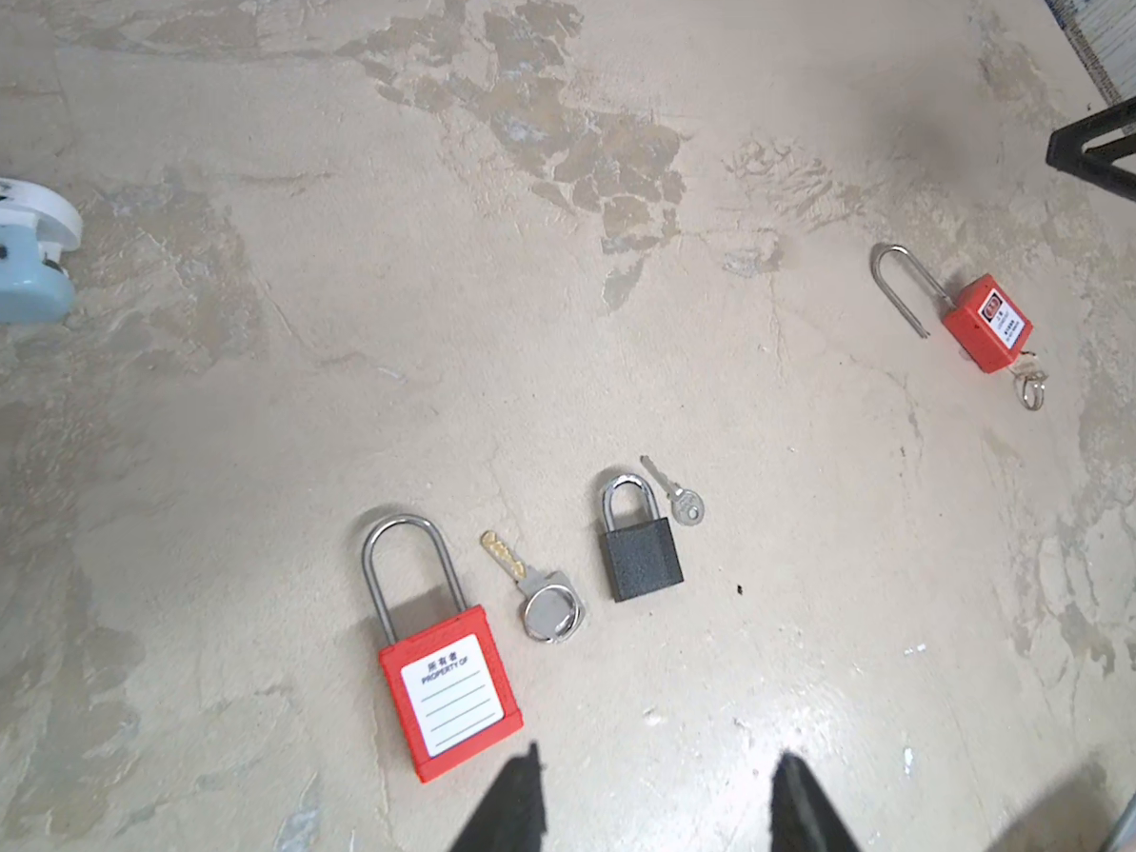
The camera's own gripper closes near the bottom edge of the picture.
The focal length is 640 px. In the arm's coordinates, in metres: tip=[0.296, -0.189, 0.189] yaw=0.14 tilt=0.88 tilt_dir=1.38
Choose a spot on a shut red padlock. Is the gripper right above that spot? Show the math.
Shut red padlock: at (451, 686)
Spot straight below the gripper: (495, 731)
Offset right in the image ≈ -0.016 m
Offset up in the image ≈ 0.014 m
Image right, in the arm's axes = (cos(yaw), sin(yaw)) = (cos(0.14), sin(0.14)) = (0.990, 0.140)
Image up, in the arm's axes = (-sin(yaw), cos(yaw)) = (-0.140, 0.990)
Move = offset right · image right + offset up · image up = -0.016 · (0.990, 0.140) + 0.014 · (-0.140, 0.990) = (-0.018, 0.012) m
Target = tip + move = (0.296, -0.189) + (-0.018, 0.012) = (0.278, -0.177) m
Length of the move = √((-0.018)² + 0.012²) = 0.022 m
Lined up (within 0.02 m)? 0.022 ≥ 0.02, so no
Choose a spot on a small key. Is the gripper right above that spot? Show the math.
Small key: at (677, 494)
Spot straight below the gripper: (495, 731)
Offset right in the image ≈ 0.081 m
Offset up in the image ≈ 0.094 m
Image right, in the arm's axes = (cos(yaw), sin(yaw)) = (cos(0.14), sin(0.14)) = (0.990, 0.140)
Image up, in the arm's axes = (-sin(yaw), cos(yaw)) = (-0.140, 0.990)
Move = offset right · image right + offset up · image up = 0.081 · (0.990, 0.140) + 0.094 · (-0.140, 0.990) = (0.067, 0.104) m
Target = tip + move = (0.296, -0.189) + (0.067, 0.104) = (0.363, -0.085) m
Length of the move = √(0.067² + 0.104²) = 0.124 m
Lined up (within 0.02 m)? 0.124 ≥ 0.02, so no
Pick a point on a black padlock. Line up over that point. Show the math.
Black padlock: at (639, 548)
Spot straight below the gripper: (495, 731)
Offset right in the image ≈ 0.057 m
Offset up in the image ≈ 0.067 m
Image right, in the arm's axes = (cos(yaw), sin(yaw)) = (cos(0.14), sin(0.14)) = (0.990, 0.140)
Image up, in the arm's axes = (-sin(yaw), cos(yaw)) = (-0.140, 0.990)
Move = offset right · image right + offset up · image up = 0.057 · (0.990, 0.140) + 0.067 · (-0.140, 0.990) = (0.047, 0.074) m
Target = tip + move = (0.296, -0.189) + (0.047, 0.074) = (0.343, -0.115) m
Length of the move = √(0.047² + 0.074²) = 0.088 m
Lined up already (within 0.02 m)? 0.088 ≥ 0.02, so no
